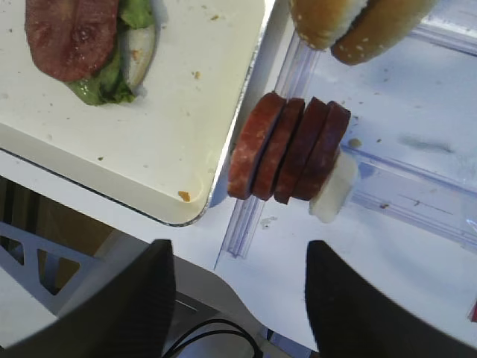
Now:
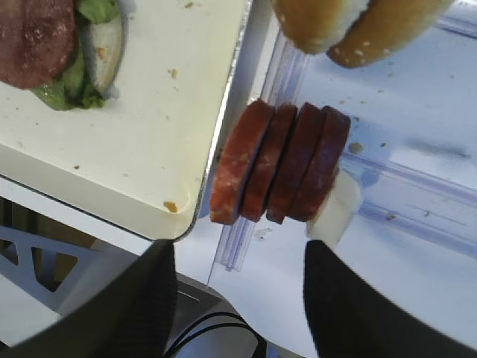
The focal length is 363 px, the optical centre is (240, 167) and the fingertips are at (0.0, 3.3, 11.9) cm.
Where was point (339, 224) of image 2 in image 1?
[338, 198]
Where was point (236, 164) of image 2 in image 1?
[253, 140]
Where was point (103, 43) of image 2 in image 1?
[138, 46]
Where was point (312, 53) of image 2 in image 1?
[321, 48]
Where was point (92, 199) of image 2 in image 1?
[113, 188]
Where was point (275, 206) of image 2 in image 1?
[283, 183]
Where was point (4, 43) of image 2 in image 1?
[53, 42]
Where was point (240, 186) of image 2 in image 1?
[255, 160]
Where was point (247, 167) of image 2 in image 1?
[261, 144]
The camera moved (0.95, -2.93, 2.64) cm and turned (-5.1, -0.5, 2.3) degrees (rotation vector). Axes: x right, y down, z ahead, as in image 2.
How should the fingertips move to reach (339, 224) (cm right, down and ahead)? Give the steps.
Same point in image 1: (338, 198)
Lens distortion: small
With the camera's turn undone = (338, 198) rotated by (5.1, 0.5, -2.3) degrees = (342, 162)
Disparity in y = 162 − 224 = -62 px
Pixels from centre = 162 − 167 = -5 px
Depth = (focal length × move down − pixels from centre × move ahead) ÷ disparity = (363 × (-2.93) − (-5) × 2.64) ÷ (-62) = (-1063.59 − (-13.2)) ÷ (-62) = -1050.39 ÷ (-62) = 16.9 cm
Right of the camera = (x − centre x) × depth ÷ focal length = (339 − 240) × 16.9 ÷ 363 = 4.6 cm
Down from the camera = (y − centre y) × depth ÷ focal length = (224 − 167) × 16.9 ÷ 363 = 2.7 cm
From the fingertips = (right, down, depth) − fingertips = (4.6, 2.7, 16.9) − (0.0, 3.3, 11.9) = (4.6, -0.6, 5.0) cm
Would the fingertips close on that exact spot? no
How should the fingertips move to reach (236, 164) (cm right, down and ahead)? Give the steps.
Same point in image 1: (253, 140)
Lens distortion: small
With the camera's turn undone = (253, 140) rotated by (5.1, 0.5, -2.3) degrees = (255, 107)
Disparity in y = 107 − 164 = -57 px
Pixels from centre = 107 − 167 = -60 px
Depth = (focal length × move down − pixels from centre × move ahead) ÷ disparity = (363 × (-2.93) − (-60) × 2.64) ÷ (-57) = (-1063.59 − (-158.4)) ÷ (-57) = -905.19 ÷ (-57) = 15.9 cm
Right of the camera = (x − centre x) × depth ÷ focal length = (236 − 240) × 15.9 ÷ 363 = -0.2 cm
Down from the camera = (y − centre y) × depth ÷ focal length = (164 − 167) × 15.9 ÷ 363 = -0.1 cm
From the fingertips = (right, down, depth) − fingertips = (-0.2, -0.1, 15.9) − (0.0, 3.3, 11.9) = (-0.2, -3.4, 4.0) cm
Would the fingertips close on that exact spot? no
